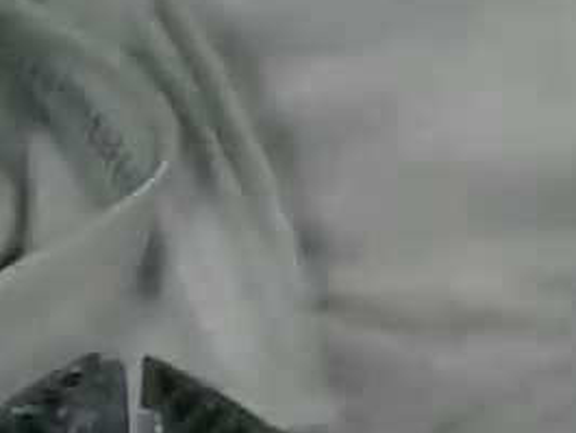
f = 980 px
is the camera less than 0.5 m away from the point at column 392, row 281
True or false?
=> true
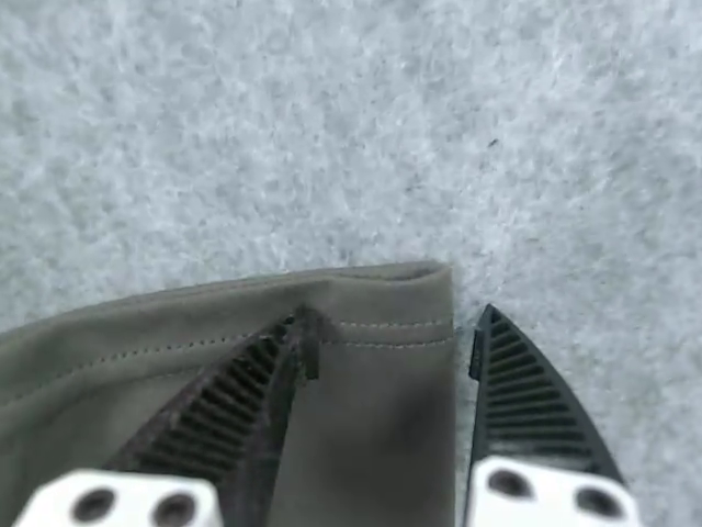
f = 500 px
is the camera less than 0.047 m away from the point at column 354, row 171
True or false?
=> false
